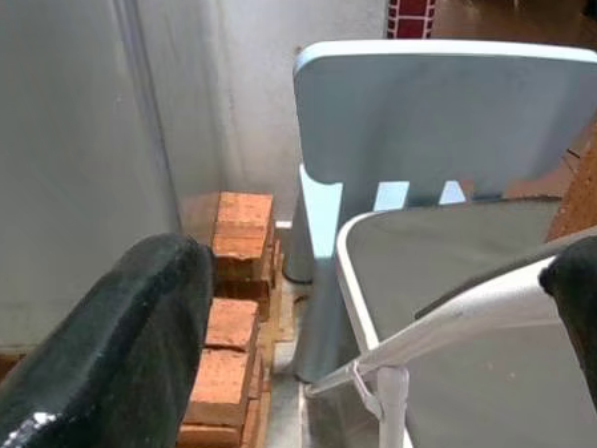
The spot at pixel (255, 378) or the spot at pixel (450, 423): which one is farther away from the camera?
the spot at pixel (255, 378)
distance camera the spot at pixel (553, 136)
25.7 inches
What's the distance to the spot at pixel (525, 73) from the camera position?
23.1 inches
Could you estimate how far the spot at pixel (399, 281) is from the camera?
24.0 inches
is the spot at pixel (454, 56) closer than 9 inches to the camera
nope
Find the real distance, not the image one, between the spot at pixel (553, 136) and the spot at pixel (450, 423).
15.5 inches
The spot at pixel (399, 281) is how far from the spot at pixel (454, 56)?
10.1 inches
how far is it the spot at pixel (255, 378) to the spot at pixel (525, 73)
23.5 inches
